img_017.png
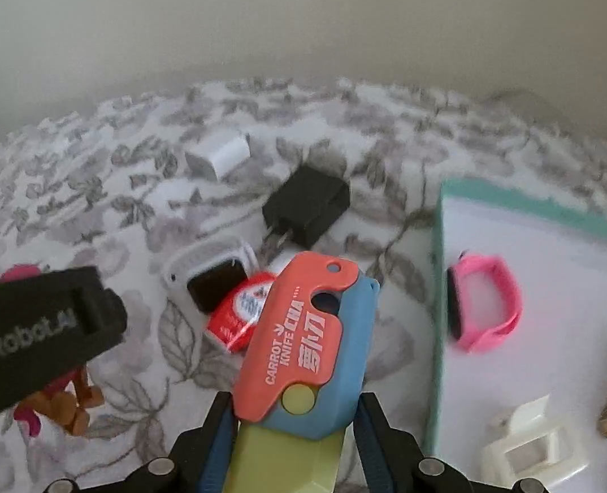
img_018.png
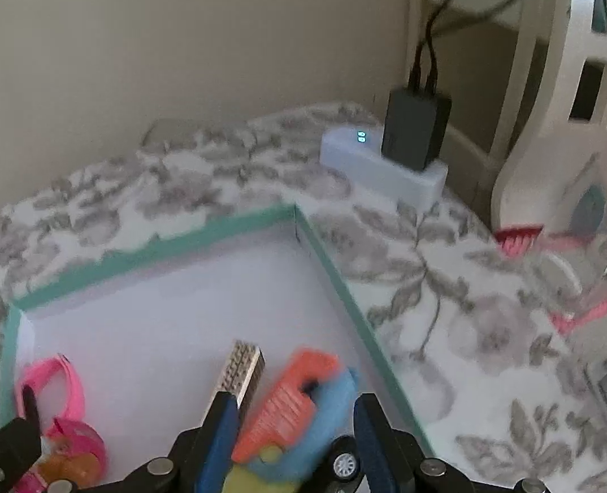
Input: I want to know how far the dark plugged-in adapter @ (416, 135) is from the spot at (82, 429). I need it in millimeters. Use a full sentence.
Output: The distance of the dark plugged-in adapter @ (416, 135) from the spot at (82, 429) is about 293 mm.
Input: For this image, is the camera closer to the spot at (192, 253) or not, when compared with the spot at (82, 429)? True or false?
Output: false
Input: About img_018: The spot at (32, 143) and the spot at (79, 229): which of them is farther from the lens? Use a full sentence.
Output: Between the spot at (32, 143) and the spot at (79, 229), the more distant from the lens is the spot at (32, 143).
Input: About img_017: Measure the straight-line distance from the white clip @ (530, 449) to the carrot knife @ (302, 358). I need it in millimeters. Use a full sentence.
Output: Between the white clip @ (530, 449) and the carrot knife @ (302, 358), the distance is 142 mm.
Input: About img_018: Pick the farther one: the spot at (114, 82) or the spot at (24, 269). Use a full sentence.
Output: Of the spot at (114, 82) and the spot at (24, 269), the camera is farther from the spot at (114, 82).
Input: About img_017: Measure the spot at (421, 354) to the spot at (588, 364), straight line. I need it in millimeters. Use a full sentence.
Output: The spot at (421, 354) and the spot at (588, 364) are 119 mm apart.
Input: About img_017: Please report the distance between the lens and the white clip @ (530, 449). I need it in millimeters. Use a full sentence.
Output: Judging by eye, the white clip @ (530, 449) is 131 mm from the camera.
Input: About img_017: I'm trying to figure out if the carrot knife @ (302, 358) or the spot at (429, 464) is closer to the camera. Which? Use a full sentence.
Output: Weighing the carrot knife @ (302, 358) against the spot at (429, 464) for camera distance, the nearer is the spot at (429, 464).
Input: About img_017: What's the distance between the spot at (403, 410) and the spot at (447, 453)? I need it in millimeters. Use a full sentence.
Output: Measured in 3D, the distance from the spot at (403, 410) to the spot at (447, 453) is 34 mm.
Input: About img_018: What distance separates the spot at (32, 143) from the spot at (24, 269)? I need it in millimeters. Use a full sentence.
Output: The segment joining the spot at (32, 143) and the spot at (24, 269) has a length of 204 mm.
